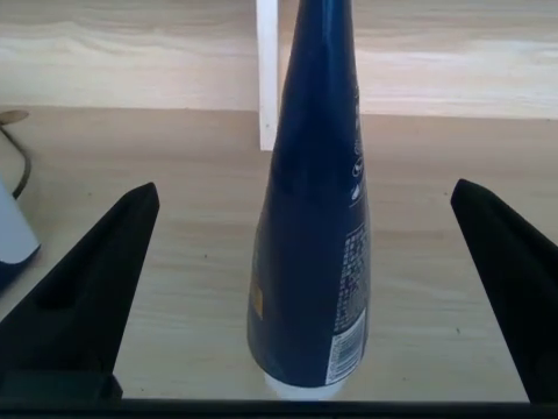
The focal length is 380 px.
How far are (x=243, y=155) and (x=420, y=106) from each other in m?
0.223

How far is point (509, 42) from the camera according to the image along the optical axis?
40.4 cm

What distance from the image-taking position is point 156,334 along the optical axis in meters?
0.224

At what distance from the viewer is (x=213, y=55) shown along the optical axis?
43.5cm

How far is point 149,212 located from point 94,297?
0.033 m

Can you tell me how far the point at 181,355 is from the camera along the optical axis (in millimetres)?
213

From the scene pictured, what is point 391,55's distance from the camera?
42.9 cm

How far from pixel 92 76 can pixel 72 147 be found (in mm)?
107

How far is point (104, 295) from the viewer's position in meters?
0.082

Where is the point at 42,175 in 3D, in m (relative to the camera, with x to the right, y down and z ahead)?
(-0.230, -0.033, 0.373)

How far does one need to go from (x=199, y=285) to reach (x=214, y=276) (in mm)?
12

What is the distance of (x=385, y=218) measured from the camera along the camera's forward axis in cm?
30.7

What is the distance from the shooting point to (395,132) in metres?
0.422

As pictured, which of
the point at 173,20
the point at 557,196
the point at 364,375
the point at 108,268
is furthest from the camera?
the point at 173,20

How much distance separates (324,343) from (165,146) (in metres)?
0.321

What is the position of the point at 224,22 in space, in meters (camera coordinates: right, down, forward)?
(-0.058, -0.200, 0.411)

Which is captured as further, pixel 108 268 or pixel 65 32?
pixel 65 32

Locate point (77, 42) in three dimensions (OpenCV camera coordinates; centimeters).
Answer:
(-23.3, -19.3, 44.2)

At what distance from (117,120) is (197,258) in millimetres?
274

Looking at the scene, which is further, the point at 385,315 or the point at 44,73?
the point at 44,73

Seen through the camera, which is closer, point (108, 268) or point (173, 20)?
point (108, 268)

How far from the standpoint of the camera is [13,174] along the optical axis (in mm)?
375

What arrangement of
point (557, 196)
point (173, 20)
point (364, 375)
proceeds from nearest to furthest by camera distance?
1. point (364, 375)
2. point (557, 196)
3. point (173, 20)
